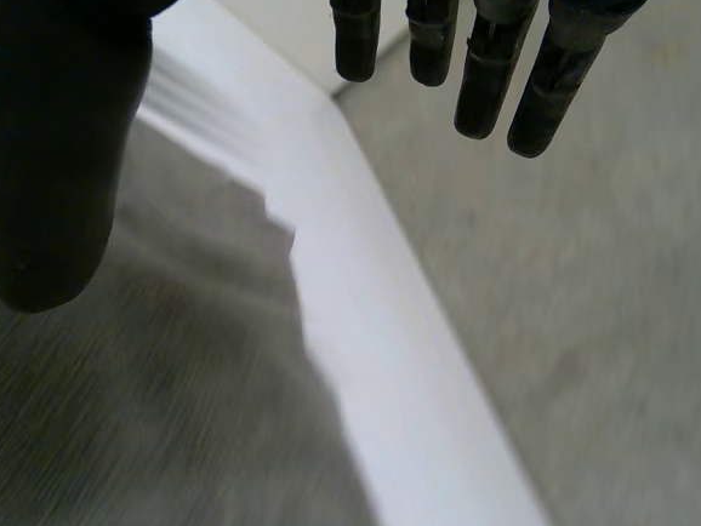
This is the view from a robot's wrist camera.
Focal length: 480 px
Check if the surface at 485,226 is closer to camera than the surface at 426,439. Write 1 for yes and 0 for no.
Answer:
0
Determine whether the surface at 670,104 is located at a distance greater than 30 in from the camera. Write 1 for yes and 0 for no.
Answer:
0
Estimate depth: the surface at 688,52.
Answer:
I'd say 22.7 in.
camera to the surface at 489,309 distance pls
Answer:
Looks like 25.3 in.
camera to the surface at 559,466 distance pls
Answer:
The surface at 559,466 sits about 22.0 in away.
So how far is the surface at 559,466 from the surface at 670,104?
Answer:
Roughly 17.6 in.
